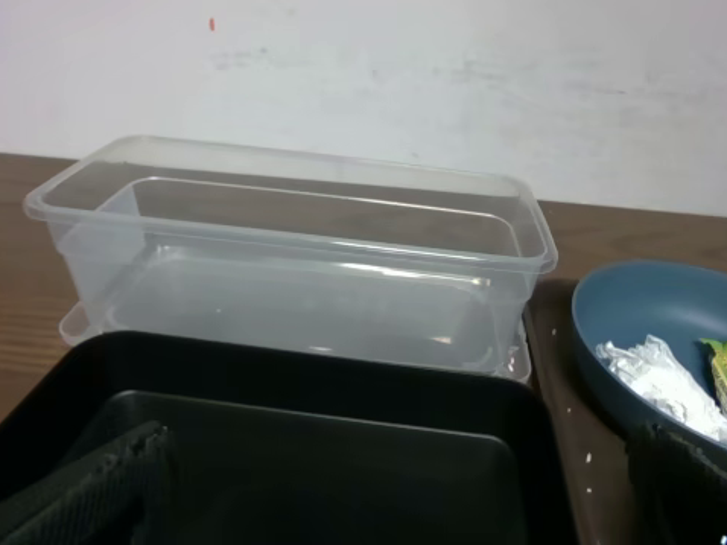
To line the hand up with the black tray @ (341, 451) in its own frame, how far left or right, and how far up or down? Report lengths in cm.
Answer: Aligning the claw with the black tray @ (341, 451) in the gripper frame takes 3.3 centimetres to the left and 14.5 centimetres down.
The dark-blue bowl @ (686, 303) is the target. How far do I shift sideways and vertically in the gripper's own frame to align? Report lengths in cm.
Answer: Move the gripper 23.6 centimetres to the right and 13.0 centimetres down.
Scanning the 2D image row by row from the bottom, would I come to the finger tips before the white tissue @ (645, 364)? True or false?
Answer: True.
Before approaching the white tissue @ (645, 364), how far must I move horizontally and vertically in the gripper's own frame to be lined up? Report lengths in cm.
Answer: To line the gripper up with the white tissue @ (645, 364) in its own frame, it should move 15.4 centimetres to the right and 11.6 centimetres down.
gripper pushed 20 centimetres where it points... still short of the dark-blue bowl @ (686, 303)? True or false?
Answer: True
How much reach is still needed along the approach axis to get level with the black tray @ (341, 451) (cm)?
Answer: The black tray @ (341, 451): 13.8 centimetres.
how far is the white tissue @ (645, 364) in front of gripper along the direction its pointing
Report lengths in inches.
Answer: The white tissue @ (645, 364) is 7.2 inches ahead.
